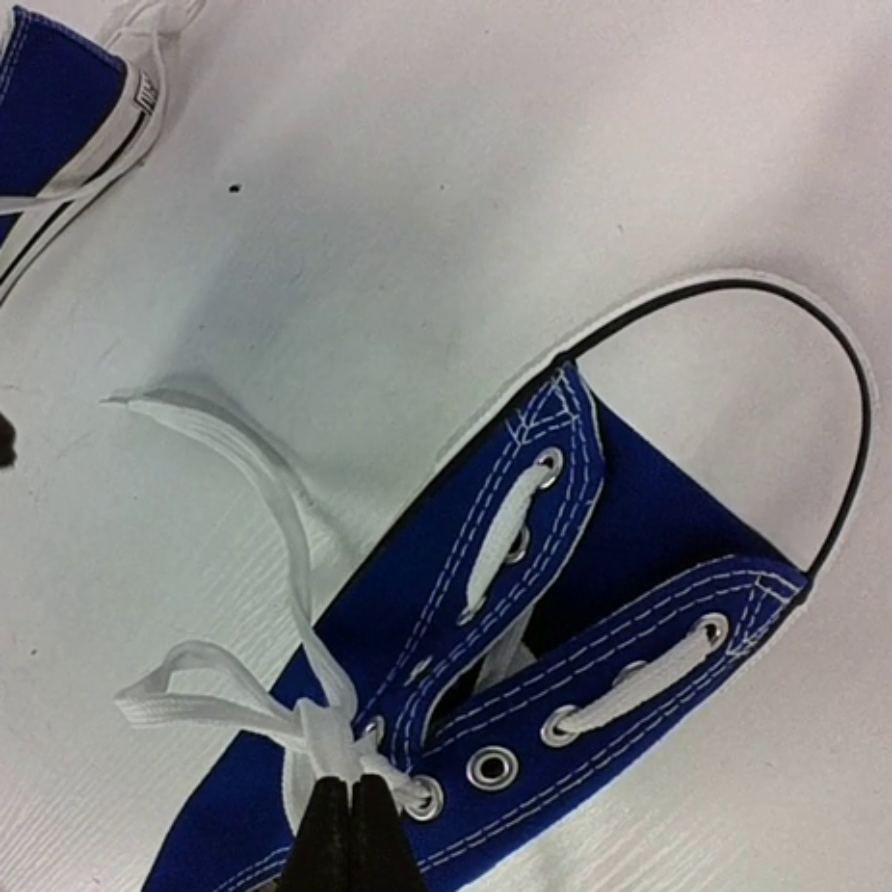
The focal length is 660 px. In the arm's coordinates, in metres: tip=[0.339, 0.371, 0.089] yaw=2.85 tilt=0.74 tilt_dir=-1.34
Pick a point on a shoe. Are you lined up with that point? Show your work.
Shoe: at (66, 114)
Spot straight below the gripper: (433, 746)
Offset right in the image ≈ -0.150 m
Offset up in the image ≈ 0.214 m
Image right, in the arm's axes = (cos(yaw), sin(yaw)) = (cos(2.85), sin(2.85)) = (-0.958, 0.287)
Image up, in the arm's axes = (-sin(yaw), cos(yaw)) = (-0.287, -0.958)
Move = offset right · image right + offset up · image up = -0.150 · (-0.958, 0.287) + 0.214 · (-0.287, -0.958) = (0.082, -0.248) m
Target = tip + move = (0.339, 0.371) + (0.082, -0.248) = (0.421, 0.123) m
Length of the move = √(0.082² + (-0.248)²) = 0.261 m
Lined up (within 0.02 m)? 0.261 ≥ 0.02, so no
